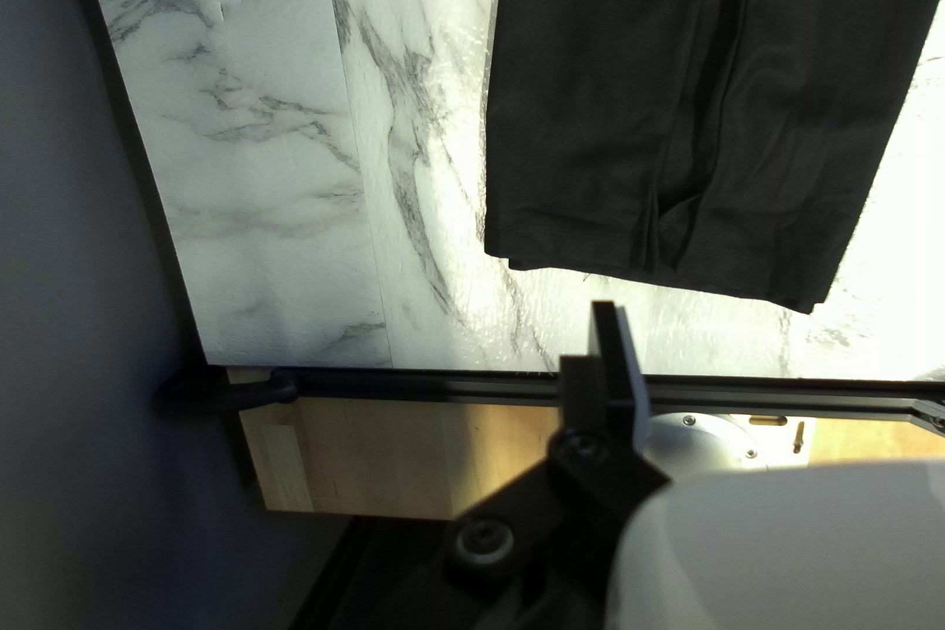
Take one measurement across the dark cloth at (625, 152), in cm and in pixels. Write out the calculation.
Actual size ≈ 23.7 cm
Edges: (486, 151), (880, 156)
Size in pixels = √((880 − 486)² + (156 − 151)²) = 394 px
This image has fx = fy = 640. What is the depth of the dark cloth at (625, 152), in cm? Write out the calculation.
Distance = focal length × actual size ÷ size in pixels = 640 × 23.7 ÷ 394 = 38.5 cm
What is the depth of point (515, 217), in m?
0.419
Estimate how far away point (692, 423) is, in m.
0.477
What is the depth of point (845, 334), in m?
0.444
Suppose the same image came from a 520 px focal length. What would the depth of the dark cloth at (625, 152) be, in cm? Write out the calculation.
Distance = focal length × actual size ÷ size in pixels = 520 × 23.7 ÷ 394 = 31.3 cm
